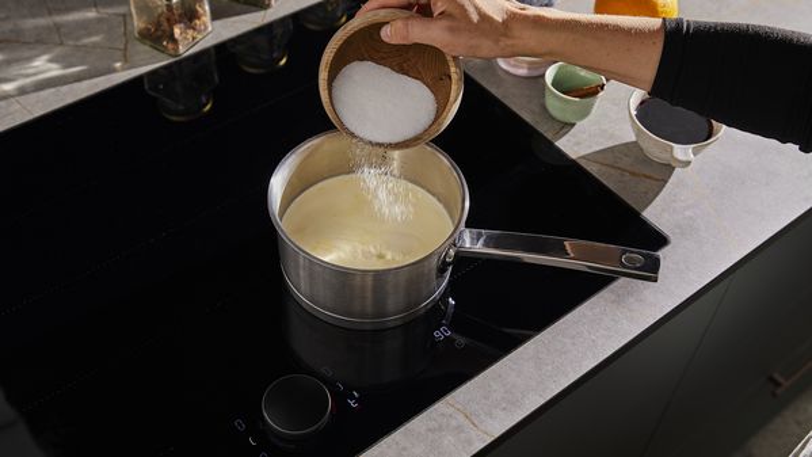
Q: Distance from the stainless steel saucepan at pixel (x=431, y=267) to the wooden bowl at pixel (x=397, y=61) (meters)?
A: 0.177 meters
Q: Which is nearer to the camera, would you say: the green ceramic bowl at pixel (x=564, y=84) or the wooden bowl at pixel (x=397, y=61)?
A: the wooden bowl
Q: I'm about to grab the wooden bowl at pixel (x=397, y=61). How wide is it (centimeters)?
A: 11.7 centimeters
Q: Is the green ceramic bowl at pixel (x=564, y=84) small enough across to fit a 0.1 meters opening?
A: yes
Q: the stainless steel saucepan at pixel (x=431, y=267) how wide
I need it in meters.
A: 0.144 meters
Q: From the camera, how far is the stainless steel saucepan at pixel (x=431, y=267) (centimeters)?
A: 114.6 centimeters
